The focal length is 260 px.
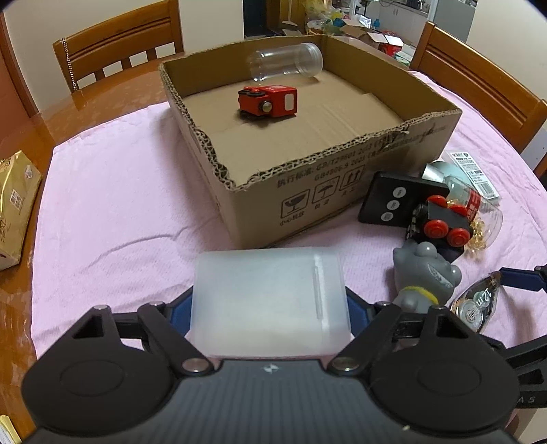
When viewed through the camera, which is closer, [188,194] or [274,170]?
[274,170]

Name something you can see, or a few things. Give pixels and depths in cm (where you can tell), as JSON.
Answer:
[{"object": "clear jar", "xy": [285, 65]}, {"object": "cardboard box", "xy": [342, 178], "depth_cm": 16.1}, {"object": "red toy car", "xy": [268, 102], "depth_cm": 22.5}, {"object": "gold packet", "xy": [14, 205]}, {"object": "frosted white plastic box", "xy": [270, 301], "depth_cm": 11.6}]

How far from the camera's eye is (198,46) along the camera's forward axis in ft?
5.078

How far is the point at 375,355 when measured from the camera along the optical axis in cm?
6.2

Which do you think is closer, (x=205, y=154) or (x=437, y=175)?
(x=205, y=154)

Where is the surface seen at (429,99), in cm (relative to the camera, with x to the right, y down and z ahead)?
(17.5, -14.3, 21.4)

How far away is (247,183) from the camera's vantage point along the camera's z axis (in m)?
0.122

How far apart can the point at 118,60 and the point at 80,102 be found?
31.5 centimetres

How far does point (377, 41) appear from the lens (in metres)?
2.199

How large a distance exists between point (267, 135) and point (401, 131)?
12.6 cm

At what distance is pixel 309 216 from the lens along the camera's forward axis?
0.179 meters

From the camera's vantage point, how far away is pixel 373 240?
7.61 inches

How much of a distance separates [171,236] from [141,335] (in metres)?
0.118

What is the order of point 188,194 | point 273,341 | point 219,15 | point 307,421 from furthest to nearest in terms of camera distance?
point 219,15 → point 188,194 → point 273,341 → point 307,421

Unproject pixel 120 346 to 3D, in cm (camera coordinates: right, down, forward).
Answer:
(-4.4, 3.5, 6.0)

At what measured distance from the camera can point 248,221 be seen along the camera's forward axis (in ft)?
0.471

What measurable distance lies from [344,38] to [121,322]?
76.7cm

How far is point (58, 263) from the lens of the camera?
171mm
